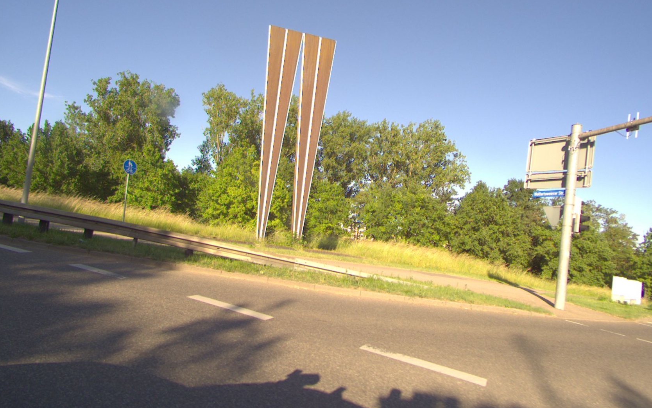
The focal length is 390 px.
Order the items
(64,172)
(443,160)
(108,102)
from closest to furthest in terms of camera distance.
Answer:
(64,172), (108,102), (443,160)

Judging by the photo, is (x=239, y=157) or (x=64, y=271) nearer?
(x=64, y=271)

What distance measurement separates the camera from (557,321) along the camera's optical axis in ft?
30.5

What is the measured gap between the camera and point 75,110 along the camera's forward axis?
66.6 metres

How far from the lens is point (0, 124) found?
63.0m

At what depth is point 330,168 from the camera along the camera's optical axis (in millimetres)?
77155

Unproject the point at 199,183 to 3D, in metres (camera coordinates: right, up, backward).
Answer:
(-19.89, 3.13, -61.38)

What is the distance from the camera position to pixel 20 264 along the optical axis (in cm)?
707

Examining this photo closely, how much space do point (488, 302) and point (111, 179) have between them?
60.5m

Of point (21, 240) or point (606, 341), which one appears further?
point (21, 240)

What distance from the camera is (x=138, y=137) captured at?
6521 centimetres

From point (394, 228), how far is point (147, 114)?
148 ft

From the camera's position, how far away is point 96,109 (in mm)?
69083

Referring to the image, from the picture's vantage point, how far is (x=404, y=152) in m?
71.8

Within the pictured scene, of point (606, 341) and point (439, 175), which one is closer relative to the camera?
point (606, 341)

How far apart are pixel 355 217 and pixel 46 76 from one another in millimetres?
53434

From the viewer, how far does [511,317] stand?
867 cm

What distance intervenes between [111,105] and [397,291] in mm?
69771

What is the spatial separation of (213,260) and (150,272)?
182 centimetres

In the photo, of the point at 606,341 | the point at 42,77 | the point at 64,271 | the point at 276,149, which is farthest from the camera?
the point at 276,149

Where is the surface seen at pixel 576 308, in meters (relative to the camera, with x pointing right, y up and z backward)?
(8.55, -3.42, -12.78)

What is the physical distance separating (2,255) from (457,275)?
16510mm

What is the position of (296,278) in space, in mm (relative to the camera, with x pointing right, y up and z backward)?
(-675, -1627, -8740)
